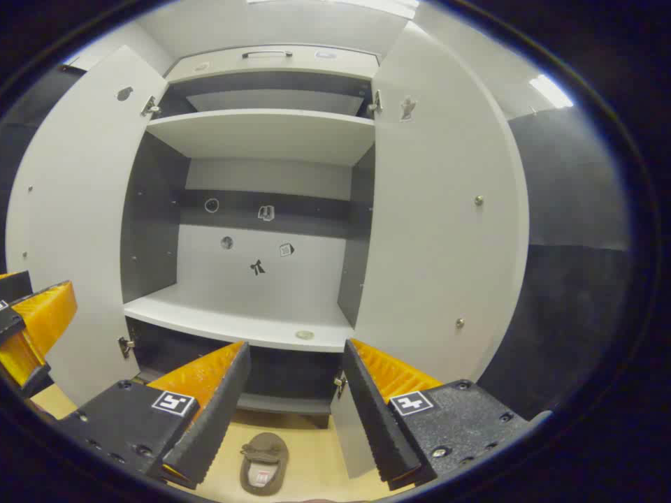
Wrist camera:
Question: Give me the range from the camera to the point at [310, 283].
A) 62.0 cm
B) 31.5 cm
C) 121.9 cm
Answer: A

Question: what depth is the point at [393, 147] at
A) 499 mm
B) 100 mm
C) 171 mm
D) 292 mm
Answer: D

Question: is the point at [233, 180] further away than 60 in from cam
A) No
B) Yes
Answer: A

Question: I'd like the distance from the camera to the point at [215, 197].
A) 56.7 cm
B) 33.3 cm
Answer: A

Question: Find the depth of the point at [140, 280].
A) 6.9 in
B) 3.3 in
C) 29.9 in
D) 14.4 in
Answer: D

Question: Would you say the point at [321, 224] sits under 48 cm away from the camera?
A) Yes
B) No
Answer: B

